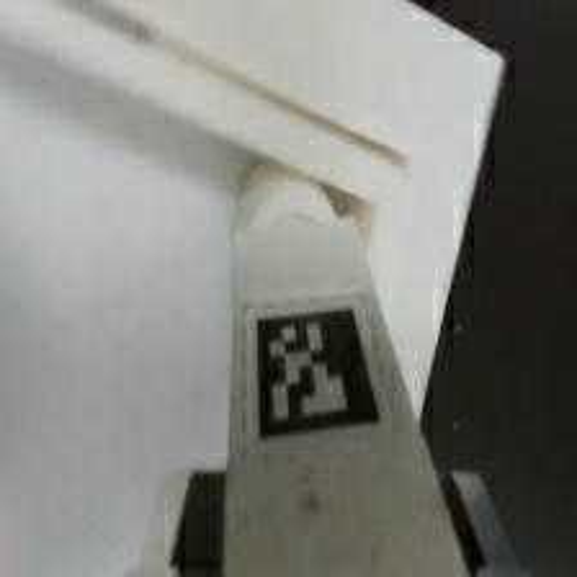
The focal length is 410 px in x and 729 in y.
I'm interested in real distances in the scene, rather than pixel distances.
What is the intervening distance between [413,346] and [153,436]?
0.093 metres

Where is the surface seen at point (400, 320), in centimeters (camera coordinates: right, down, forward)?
(3.2, 0.6, 11.9)

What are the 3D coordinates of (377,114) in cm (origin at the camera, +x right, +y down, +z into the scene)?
(2.2, -2.5, 10.6)

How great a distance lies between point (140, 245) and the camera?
133mm

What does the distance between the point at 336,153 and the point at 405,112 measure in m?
0.019

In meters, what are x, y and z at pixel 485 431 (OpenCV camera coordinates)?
(0.080, 0.035, 0.170)

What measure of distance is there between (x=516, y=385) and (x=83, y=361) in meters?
0.165

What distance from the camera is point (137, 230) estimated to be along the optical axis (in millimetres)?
132

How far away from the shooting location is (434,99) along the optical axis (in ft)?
0.351

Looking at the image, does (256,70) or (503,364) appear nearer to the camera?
(256,70)

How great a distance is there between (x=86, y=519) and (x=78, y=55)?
0.330ft

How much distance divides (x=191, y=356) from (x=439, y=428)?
100 mm

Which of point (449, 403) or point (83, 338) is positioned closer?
point (83, 338)

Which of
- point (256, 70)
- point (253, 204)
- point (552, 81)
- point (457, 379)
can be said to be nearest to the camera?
point (256, 70)

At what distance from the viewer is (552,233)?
0.154 meters

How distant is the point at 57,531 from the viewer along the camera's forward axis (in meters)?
0.151

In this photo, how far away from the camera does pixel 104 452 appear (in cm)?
14.7

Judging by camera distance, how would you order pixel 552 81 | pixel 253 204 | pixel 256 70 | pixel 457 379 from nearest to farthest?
pixel 256 70
pixel 253 204
pixel 552 81
pixel 457 379

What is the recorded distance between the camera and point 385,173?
0.359 ft

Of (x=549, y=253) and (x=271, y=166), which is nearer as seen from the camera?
(x=271, y=166)

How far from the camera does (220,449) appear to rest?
15.3 centimetres

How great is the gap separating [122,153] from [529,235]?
14.5cm

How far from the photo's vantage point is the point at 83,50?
94 mm
